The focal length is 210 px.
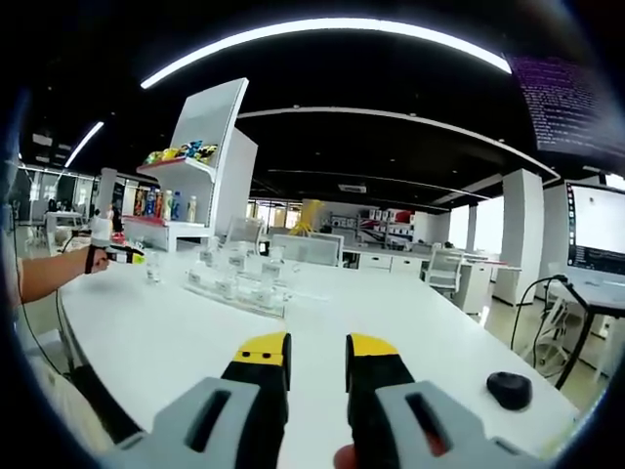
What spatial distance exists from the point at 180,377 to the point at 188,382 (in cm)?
1.6

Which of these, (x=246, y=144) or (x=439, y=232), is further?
(x=439, y=232)

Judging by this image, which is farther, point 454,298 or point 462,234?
point 462,234

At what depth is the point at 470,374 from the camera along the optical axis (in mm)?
222

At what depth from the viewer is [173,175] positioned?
1.16m

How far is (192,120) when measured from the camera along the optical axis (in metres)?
1.30

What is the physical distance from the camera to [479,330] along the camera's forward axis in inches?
15.16

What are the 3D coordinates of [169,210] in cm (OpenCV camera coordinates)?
(-88.0, -14.5, 96.5)

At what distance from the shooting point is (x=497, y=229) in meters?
3.74

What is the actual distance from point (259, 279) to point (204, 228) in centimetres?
92.2

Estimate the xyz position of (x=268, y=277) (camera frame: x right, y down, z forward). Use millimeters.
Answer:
(-130, 104, 498)

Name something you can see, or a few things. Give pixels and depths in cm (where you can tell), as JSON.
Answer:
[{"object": "black mouse", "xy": [510, 389]}, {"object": "small bottle", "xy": [153, 273], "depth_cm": 46.4}, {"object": "rack", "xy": [239, 288], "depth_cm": 48.4}]

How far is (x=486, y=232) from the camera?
4.16 metres

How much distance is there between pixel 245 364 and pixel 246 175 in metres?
3.99

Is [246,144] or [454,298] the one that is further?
[246,144]

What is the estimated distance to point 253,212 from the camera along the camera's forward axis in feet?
17.64

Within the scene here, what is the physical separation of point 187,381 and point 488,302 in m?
4.20

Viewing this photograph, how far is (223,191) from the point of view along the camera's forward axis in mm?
3029
